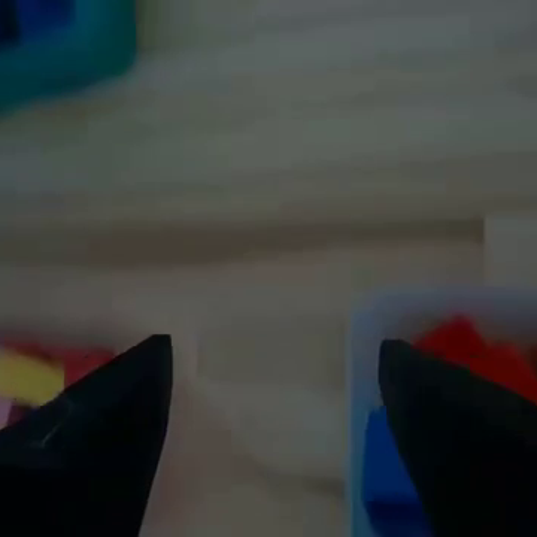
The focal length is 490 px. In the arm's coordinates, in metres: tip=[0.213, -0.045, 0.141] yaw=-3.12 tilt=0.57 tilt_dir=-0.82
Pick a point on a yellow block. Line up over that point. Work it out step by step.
Yellow block: pixel (24, 379)
Where the gripper would land: (374, 323)
Error right in the image: about -0.193 m
Error up in the image: about -0.035 m
Image right, in the arm's axes = (cos(yaw), sin(yaw)) = (cos(-3.12), sin(-3.12)) = (-1.000, -0.022)
Image up, in the arm's axes = (-sin(yaw), cos(yaw)) = (0.022, -1.000)
Move = error right * image right + error up * image up = -0.193 * (-1.000, -0.022) + (-0.035) * (0.022, -1.000) = (0.192, 0.039) m
Target = tip + move = (0.213, -0.045) + (0.192, 0.039) = (0.405, -0.006) m
Length of the move = sqrt(0.192^2 + 0.039^2) = 0.196 m
Already lined up (within 0.02 m)? 0.196 >= 0.02, so no
